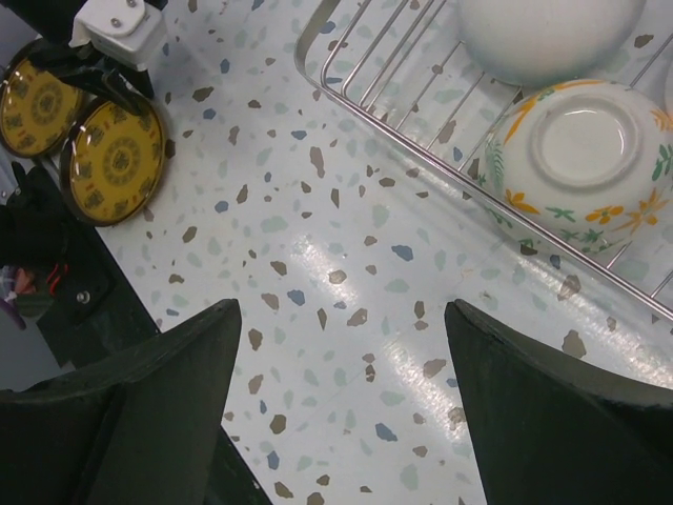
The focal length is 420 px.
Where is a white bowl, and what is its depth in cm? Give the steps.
Pixel: (529, 42)
Endpoints: (466, 43), (621, 43)
Apparent span = 621 − 466 = 155 px
Actual span ≈ 9.6 cm
Depth = focal length × actual span ÷ apparent span = 420 × 9.6 ÷ 155 = 26.0 cm
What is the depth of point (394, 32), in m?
0.361
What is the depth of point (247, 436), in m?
0.374
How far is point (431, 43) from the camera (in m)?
0.348
